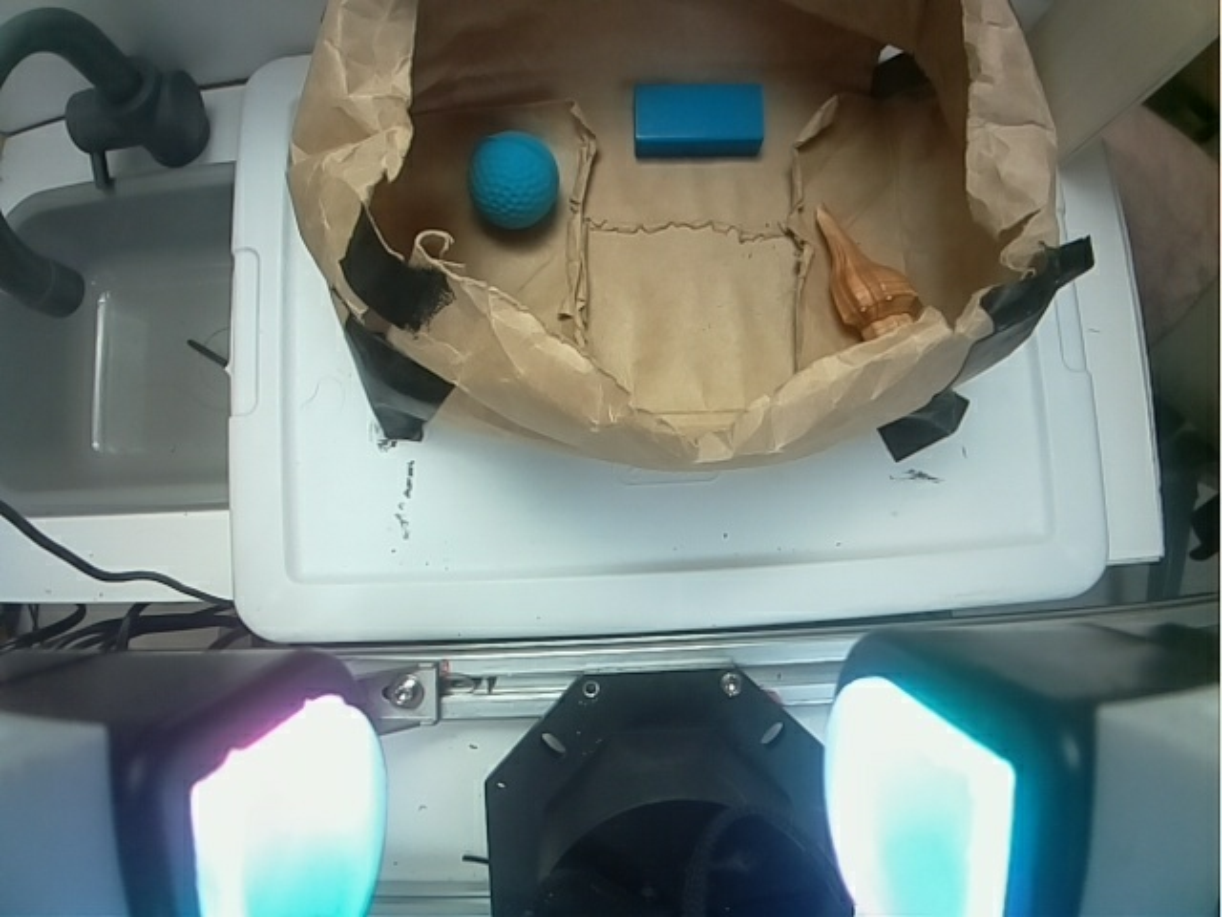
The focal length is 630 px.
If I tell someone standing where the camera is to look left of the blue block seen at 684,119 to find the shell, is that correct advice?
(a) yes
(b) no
(b) no
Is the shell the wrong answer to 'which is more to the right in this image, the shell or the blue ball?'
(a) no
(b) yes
(a) no
